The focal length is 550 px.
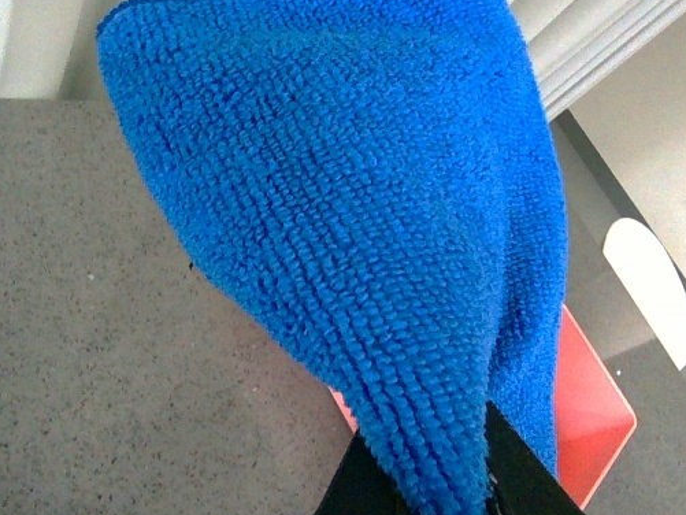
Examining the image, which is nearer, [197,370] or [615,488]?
[197,370]

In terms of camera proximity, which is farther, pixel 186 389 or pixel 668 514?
pixel 668 514

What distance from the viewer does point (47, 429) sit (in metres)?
0.33

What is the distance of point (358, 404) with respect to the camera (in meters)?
0.07

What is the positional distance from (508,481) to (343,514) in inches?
0.86

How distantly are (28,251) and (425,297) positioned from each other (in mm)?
375

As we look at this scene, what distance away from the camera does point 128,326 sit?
0.39 m

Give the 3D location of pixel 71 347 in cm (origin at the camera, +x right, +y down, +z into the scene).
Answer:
(-17.6, 5.9, 36.2)

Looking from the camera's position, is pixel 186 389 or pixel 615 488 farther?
pixel 615 488

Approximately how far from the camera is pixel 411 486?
0.07 m

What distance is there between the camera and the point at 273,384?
430 mm

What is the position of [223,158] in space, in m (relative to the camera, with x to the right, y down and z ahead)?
(-0.020, -0.017, 0.093)

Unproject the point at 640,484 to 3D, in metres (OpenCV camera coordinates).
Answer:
(0.359, 0.274, 0.630)

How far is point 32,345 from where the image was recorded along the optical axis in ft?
1.14

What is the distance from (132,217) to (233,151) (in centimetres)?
37.7

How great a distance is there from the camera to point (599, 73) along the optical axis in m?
0.89

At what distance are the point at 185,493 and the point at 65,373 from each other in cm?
10.8

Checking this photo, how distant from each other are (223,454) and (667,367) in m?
0.75

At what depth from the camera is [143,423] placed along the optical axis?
360 millimetres

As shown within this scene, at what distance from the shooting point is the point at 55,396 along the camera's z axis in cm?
34.1

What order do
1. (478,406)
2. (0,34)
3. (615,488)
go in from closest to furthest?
(478,406), (0,34), (615,488)

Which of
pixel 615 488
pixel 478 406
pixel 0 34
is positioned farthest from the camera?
pixel 615 488

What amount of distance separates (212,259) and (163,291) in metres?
0.35
